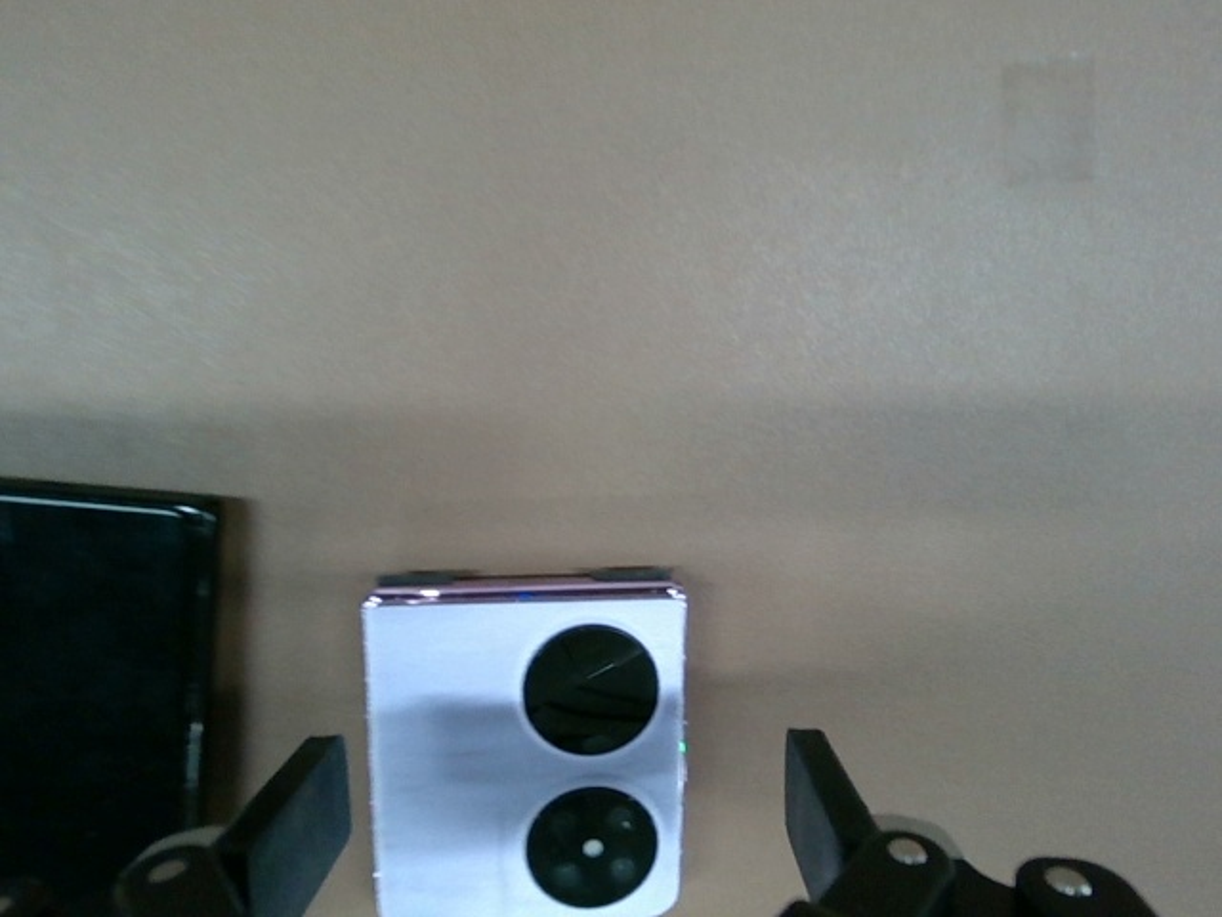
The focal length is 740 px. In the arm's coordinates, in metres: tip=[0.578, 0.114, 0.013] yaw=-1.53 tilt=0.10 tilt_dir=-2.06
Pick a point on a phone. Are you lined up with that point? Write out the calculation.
Phone: pixel (527, 746)
Where the gripper would land: (569, 728)
Offset right in the image ≈ -0.010 m
Offset up in the image ≈ -0.004 m
Image right, in the arm's axes = (cos(yaw), sin(yaw)) = (cos(-1.53), sin(-1.53)) = (0.041, -0.999)
Image up, in the arm's axes = (-sin(yaw), cos(yaw)) = (0.999, 0.041)
Move = offset right × image right + offset up × image up = -0.010 × (0.041, -0.999) + (-0.004) × (0.999, 0.041) = (-0.004, 0.010) m
New position = tip + move = (0.578, 0.114) + (-0.004, 0.010) = (0.574, 0.124) m
Length of the move = √((-0.004)² + 0.010²) = 0.011 m
Lined up (within 0.02 m)? 0.011 < 0.02, so yes
